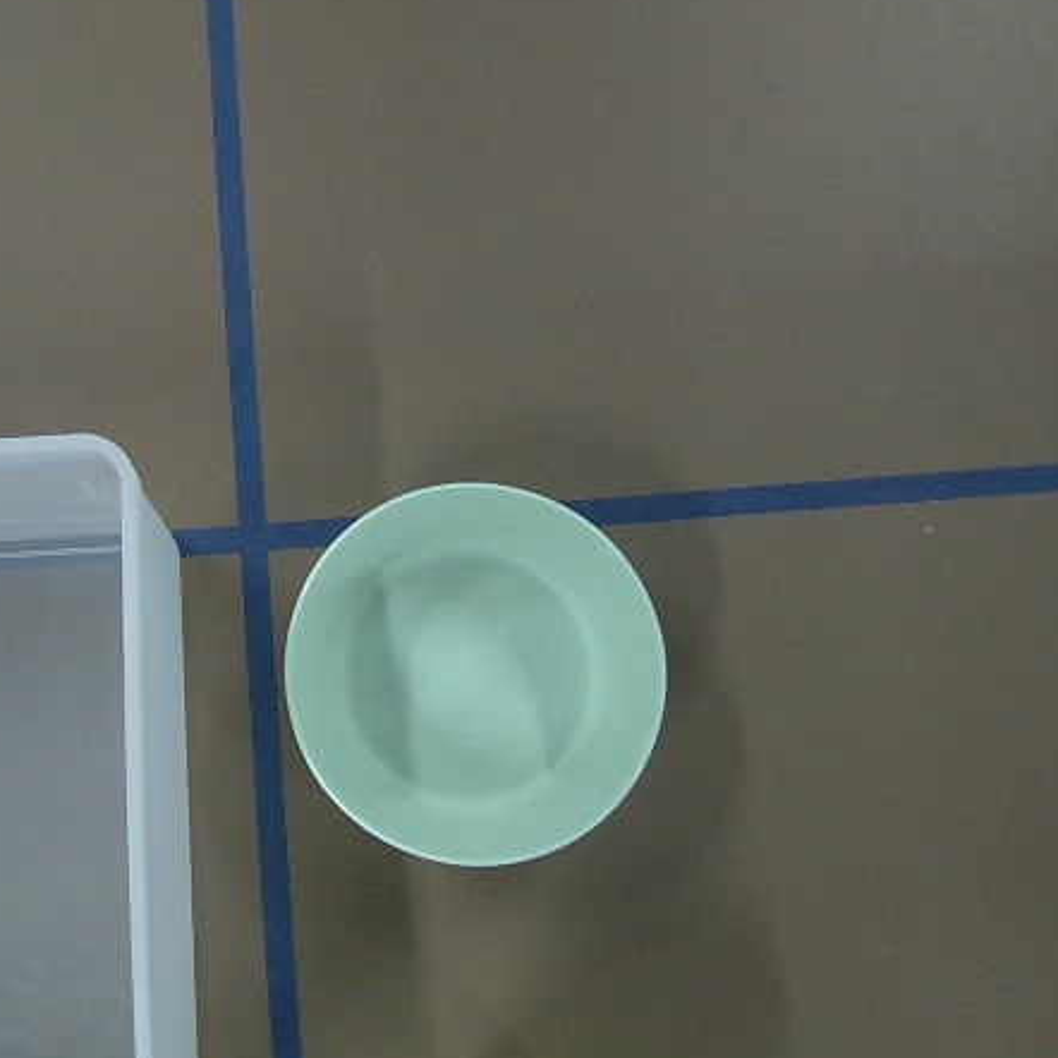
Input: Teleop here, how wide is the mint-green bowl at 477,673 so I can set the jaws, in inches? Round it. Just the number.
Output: 5
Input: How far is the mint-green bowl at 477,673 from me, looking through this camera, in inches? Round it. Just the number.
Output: 15
